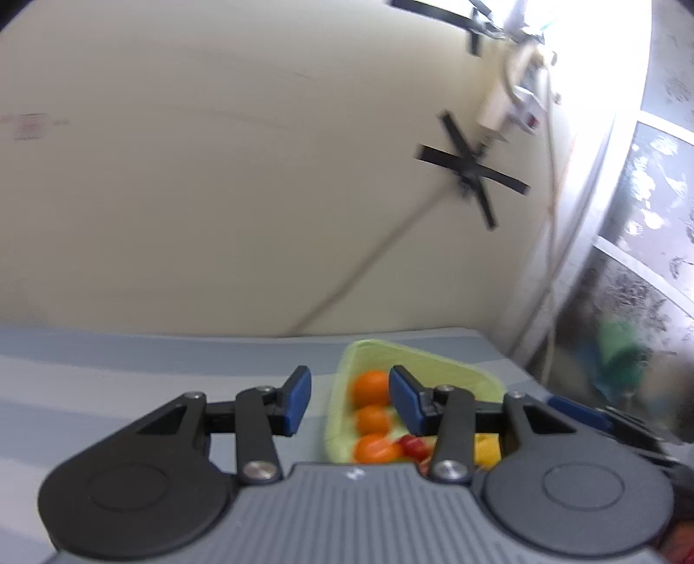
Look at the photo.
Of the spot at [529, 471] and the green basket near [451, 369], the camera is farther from the green basket near [451, 369].
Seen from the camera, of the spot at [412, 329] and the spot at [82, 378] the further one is the spot at [412, 329].
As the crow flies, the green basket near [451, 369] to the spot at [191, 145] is 14 inches.
